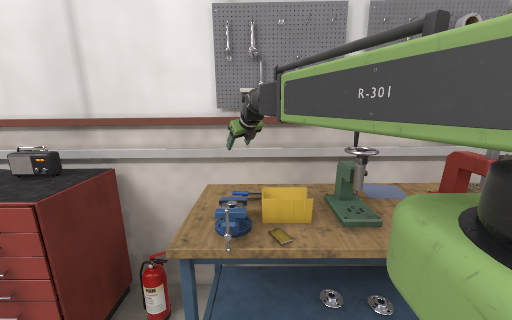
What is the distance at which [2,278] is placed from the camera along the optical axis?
1115 mm

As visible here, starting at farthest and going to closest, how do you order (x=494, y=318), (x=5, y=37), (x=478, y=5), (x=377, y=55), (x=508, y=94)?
(x=5, y=37) → (x=478, y=5) → (x=377, y=55) → (x=508, y=94) → (x=494, y=318)

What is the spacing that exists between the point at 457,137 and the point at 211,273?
198.2 cm

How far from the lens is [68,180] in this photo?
1.335 meters

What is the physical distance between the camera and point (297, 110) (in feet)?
1.299

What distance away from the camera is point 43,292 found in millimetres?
1132

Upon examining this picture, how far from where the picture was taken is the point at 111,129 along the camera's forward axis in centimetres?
158.4

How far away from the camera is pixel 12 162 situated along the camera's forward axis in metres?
1.353

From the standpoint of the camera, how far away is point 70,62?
4.870ft

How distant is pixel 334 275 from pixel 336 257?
0.887 meters

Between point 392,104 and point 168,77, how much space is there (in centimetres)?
153.3

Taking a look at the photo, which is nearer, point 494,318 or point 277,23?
point 494,318

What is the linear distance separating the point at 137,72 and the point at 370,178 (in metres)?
1.755

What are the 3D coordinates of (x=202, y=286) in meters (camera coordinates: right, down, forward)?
(-0.432, 1.022, 1.846)

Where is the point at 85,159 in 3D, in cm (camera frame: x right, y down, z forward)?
(-122.1, -0.4, 163.7)

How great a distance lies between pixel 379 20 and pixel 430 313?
166.4 cm

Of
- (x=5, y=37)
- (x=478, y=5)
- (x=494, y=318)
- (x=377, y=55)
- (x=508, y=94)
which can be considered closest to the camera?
(x=494, y=318)

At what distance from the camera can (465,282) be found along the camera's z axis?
5.84 inches

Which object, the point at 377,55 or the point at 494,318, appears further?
the point at 377,55

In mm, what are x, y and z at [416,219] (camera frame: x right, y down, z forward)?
(145, 54, 206)

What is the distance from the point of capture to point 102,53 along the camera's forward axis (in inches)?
57.85

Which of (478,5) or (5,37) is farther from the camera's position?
(5,37)

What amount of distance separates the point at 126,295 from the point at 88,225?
0.775 metres
